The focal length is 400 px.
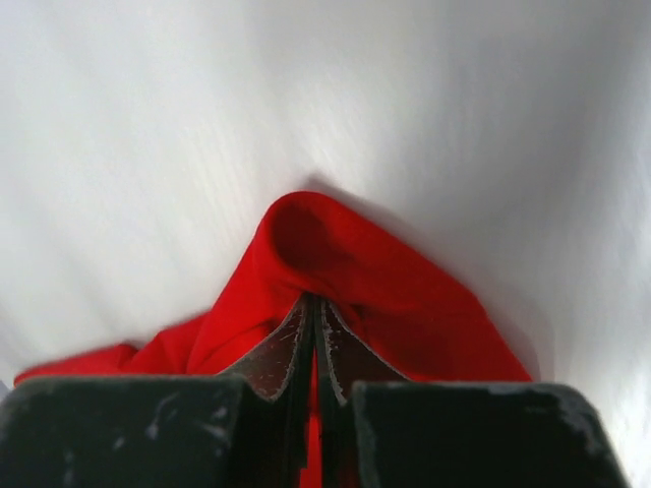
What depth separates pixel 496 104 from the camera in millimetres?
88

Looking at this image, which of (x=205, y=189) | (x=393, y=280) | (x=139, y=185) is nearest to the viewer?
(x=393, y=280)

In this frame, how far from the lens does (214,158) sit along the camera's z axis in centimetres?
14.1

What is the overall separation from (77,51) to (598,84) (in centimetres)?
17.0

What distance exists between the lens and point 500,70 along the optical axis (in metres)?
0.084

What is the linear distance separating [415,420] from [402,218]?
0.087 m

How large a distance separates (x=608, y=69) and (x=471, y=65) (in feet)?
0.084

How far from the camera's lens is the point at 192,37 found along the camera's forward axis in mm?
119

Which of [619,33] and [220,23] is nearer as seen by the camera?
[619,33]

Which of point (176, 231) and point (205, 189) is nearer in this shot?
point (205, 189)

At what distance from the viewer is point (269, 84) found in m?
0.115

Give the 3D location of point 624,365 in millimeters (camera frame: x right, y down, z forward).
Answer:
(79, 31, 104)

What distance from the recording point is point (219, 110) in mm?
129

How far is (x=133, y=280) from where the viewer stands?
0.731 ft

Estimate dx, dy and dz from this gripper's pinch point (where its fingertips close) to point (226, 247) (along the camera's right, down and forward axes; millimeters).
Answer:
(-37, -20, 16)

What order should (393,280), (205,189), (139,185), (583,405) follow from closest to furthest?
(583,405) < (393,280) < (205,189) < (139,185)

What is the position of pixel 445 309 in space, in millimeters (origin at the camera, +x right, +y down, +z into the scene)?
(36, 19, 120)

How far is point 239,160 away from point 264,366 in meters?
0.079

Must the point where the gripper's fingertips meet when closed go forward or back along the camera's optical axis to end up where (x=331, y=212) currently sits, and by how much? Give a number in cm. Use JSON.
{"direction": "back", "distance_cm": 2.5}

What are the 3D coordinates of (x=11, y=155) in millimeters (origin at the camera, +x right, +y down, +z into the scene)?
(-177, -52, 222)

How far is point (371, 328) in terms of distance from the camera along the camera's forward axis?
0.436ft

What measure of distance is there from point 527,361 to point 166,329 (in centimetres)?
18.9

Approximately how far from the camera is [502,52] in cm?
8.2

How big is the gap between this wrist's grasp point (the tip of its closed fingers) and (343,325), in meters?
0.042

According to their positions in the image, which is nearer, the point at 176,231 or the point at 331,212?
the point at 331,212

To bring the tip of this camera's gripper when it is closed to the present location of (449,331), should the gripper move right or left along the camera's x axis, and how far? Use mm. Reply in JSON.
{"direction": "right", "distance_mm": 42}
